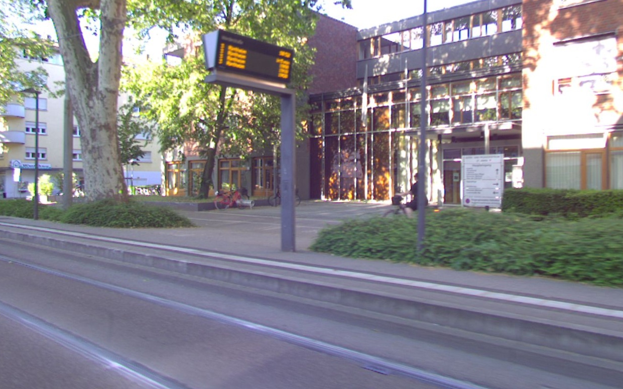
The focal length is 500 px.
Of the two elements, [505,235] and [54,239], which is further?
[54,239]

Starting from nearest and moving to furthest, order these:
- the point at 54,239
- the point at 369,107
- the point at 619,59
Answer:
the point at 54,239
the point at 619,59
the point at 369,107

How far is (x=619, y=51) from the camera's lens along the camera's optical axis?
15.8m

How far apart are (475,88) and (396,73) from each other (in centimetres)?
1065

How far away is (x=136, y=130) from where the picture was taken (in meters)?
29.0

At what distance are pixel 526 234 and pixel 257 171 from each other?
29984 mm

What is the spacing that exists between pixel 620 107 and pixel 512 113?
408 inches

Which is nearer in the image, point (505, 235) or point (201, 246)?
point (505, 235)

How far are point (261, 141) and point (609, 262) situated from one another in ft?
79.0

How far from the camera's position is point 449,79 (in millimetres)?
28227

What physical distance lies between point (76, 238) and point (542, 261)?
9.66 meters

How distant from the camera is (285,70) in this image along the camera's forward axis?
341 inches

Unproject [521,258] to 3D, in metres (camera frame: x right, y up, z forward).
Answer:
(2.87, -0.84, 6.81)

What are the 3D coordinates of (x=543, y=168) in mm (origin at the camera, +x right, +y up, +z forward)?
(8191, 895, 17476)

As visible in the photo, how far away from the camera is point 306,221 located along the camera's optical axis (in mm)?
19220

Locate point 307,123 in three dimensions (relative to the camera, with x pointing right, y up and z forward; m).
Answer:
(-0.25, 4.89, 35.50)

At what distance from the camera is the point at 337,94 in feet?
111

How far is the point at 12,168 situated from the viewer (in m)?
54.0

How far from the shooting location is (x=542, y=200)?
51.4 feet

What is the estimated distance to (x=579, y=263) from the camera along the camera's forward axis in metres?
6.34

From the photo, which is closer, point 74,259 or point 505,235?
point 505,235

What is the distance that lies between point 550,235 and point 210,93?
25058 mm

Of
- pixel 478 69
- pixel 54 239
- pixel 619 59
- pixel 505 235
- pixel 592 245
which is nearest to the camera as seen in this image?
pixel 592 245
